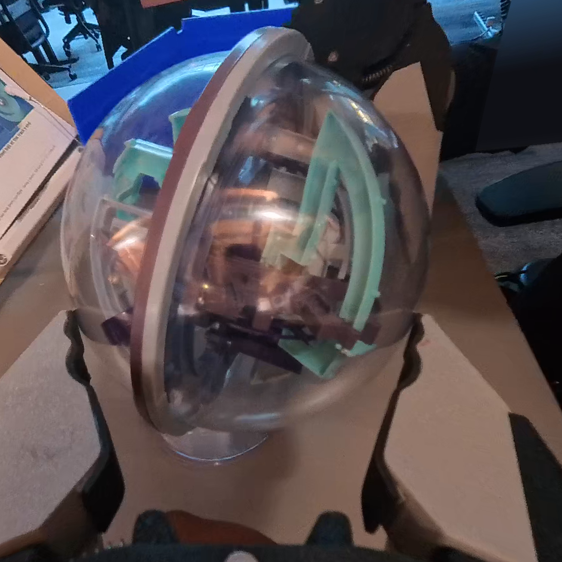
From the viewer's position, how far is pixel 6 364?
276mm

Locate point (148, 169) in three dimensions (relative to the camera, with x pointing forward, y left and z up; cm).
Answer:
(10.6, 4.0, 3.2)

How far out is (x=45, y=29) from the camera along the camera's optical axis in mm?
3353

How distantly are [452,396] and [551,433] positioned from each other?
0.593 feet

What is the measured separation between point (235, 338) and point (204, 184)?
0.042 m

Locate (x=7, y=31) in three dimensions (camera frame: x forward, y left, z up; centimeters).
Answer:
(302.0, 230.5, 204.0)

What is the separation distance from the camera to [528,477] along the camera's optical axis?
68 mm

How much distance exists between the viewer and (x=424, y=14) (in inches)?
8.35

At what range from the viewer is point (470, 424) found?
0.079 metres

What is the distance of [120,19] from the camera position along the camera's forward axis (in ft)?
6.183

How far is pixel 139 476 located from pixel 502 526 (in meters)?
0.214

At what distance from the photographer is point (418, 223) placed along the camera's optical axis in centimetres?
12.5

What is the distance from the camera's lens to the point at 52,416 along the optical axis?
0.231 ft

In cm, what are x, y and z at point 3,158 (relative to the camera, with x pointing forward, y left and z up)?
(35.5, 29.1, 12.4)

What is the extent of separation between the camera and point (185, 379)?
9.6 cm
